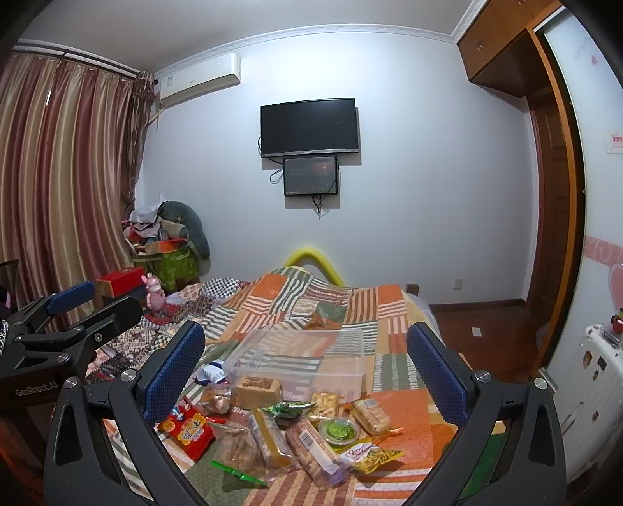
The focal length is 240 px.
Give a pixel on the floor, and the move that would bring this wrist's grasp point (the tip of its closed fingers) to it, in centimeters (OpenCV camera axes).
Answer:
(487, 335), offset (137.1, 54.0, 122.7)

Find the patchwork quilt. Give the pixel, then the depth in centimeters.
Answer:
(389, 311), 80.5 centimeters

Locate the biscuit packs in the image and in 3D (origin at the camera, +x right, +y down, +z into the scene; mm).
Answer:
[372, 415], at (104, 240, 302)

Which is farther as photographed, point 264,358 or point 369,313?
point 369,313

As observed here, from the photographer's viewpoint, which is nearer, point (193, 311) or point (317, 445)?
point (317, 445)

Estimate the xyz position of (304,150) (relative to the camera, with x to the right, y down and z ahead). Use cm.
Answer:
(-0.2, -78.7, 164.0)

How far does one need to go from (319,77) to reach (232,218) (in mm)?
1390

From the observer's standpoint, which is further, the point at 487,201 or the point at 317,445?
the point at 487,201

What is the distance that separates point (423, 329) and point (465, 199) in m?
1.978

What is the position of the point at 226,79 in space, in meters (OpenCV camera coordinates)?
(-0.675, -1.534, 1.569)

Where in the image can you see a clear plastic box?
(308, 358)

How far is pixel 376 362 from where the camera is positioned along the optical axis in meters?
0.471

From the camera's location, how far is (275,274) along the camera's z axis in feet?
3.723

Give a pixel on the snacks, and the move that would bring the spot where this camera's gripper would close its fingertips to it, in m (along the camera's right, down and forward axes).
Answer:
[296,424], offset (-0.013, 0.205, 0.161)

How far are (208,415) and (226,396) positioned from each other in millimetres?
61

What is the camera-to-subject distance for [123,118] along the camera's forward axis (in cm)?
150.0

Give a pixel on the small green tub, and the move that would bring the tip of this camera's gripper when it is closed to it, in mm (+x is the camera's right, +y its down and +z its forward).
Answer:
(339, 430), offset (46, 199, 137)

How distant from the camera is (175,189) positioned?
6.422ft

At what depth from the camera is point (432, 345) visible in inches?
3.53

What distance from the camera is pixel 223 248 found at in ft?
6.576

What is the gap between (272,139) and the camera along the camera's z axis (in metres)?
1.657

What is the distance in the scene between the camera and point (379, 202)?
170.8 centimetres

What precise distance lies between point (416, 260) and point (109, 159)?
2749 millimetres
